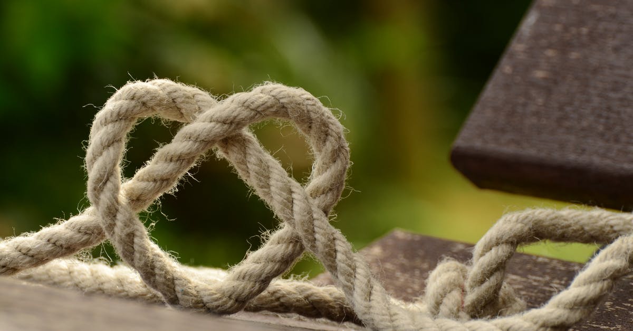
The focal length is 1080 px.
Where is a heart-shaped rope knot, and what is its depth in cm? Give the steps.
Position in the image: (184, 157)
Endpoints: (89, 191), (347, 164)
Size in the image = √((347 - 89)² + (191 - 164)²) = 259 px
Actual size ≈ 7.8 cm
Distance = focal length × actual size / size in the image = 1080 × 7.8 / 259 = 32.5 cm
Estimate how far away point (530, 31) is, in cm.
46.6
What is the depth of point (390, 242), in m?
0.442
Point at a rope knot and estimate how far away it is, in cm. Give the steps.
Position in the image: (462, 295)
Endpoints: (427, 284), (524, 309)
Size in the image = √((524 - 427)² + (309 - 284)²) = 100 px
Actual size ≈ 3.3 cm
Distance = focal length × actual size / size in the image = 1080 × 3.3 / 100 = 35.6 cm
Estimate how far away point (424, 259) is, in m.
0.421
